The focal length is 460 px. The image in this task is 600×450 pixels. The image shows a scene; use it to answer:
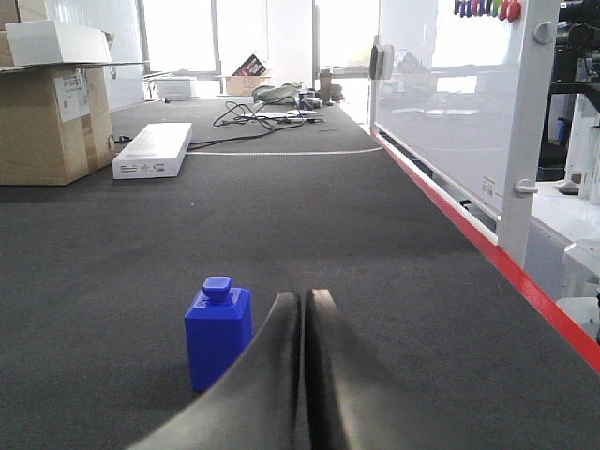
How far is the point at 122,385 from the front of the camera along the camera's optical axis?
0.385 metres

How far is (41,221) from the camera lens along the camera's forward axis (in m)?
0.779

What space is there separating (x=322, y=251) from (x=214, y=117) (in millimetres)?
1602

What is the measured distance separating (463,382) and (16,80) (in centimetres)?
94.2

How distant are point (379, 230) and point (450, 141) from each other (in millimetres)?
308

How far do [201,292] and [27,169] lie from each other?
2.545ft

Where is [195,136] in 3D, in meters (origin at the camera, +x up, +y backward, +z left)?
(0.256, -1.611, 0.362)

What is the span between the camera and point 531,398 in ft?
1.199

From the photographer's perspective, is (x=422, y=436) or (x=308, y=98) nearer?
(x=422, y=436)

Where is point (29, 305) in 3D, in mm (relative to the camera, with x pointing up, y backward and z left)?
(-105, -514, 297)

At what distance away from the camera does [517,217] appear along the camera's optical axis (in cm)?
63.6

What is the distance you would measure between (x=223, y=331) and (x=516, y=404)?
0.232 meters

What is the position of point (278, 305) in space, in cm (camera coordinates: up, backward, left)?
(-2.3, -11.3, 0.5)

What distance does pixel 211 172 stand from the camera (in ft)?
3.568

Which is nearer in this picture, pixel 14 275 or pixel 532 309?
pixel 532 309

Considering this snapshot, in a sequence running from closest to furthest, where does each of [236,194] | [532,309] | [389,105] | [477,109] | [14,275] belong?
[532,309]
[14,275]
[477,109]
[236,194]
[389,105]

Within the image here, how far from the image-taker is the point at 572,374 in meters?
0.392

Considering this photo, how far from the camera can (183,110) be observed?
2.479m

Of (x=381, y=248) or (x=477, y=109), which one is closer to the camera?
(x=381, y=248)

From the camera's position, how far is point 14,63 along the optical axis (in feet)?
2.777

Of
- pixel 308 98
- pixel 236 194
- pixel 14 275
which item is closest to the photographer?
pixel 14 275

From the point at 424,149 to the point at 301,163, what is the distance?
0.984 feet

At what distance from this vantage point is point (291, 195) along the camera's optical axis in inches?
35.73
